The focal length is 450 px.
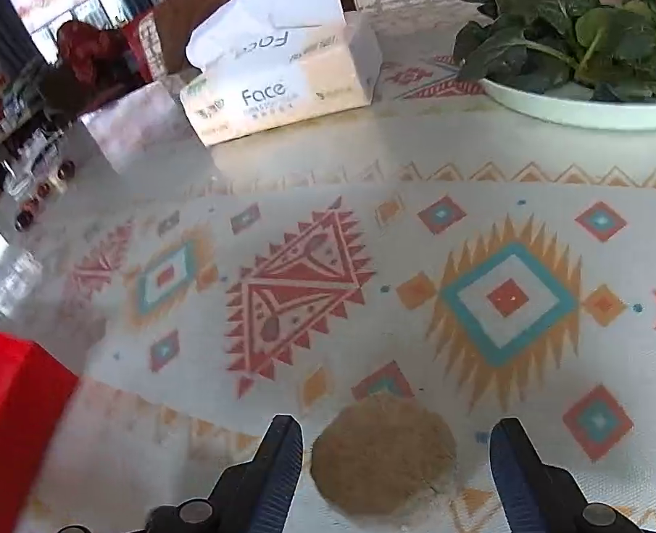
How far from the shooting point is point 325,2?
279 mm

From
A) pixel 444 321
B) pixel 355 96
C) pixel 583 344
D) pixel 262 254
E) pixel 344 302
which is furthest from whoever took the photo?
pixel 355 96

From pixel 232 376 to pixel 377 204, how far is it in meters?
0.108

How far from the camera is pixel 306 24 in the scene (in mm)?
294

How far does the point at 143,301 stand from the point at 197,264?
0.127 feet

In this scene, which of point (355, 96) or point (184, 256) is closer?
point (184, 256)

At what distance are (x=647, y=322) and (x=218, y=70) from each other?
0.317 m

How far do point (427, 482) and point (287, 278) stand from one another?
0.130 metres

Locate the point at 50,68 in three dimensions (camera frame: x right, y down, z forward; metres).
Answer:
(-2.369, -1.685, 2.934)

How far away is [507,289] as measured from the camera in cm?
15.6

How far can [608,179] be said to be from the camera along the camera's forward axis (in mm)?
175

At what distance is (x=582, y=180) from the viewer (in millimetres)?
181

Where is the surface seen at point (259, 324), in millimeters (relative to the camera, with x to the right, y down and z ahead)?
(-30, 25, 192)

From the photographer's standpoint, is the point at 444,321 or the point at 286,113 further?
the point at 286,113

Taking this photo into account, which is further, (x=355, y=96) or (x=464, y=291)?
(x=355, y=96)

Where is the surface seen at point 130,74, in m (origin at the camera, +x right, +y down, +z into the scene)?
(-1.738, -1.660, 3.316)

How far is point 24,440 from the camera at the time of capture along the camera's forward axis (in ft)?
0.595

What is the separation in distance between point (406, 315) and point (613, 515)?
11.1 centimetres

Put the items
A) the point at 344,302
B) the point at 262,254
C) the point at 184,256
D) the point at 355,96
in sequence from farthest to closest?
the point at 355,96, the point at 184,256, the point at 262,254, the point at 344,302

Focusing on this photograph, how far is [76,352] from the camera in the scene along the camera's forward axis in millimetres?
239

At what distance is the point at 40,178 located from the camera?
25.18 inches

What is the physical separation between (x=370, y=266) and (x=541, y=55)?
15.7 cm

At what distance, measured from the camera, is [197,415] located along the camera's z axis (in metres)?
0.171
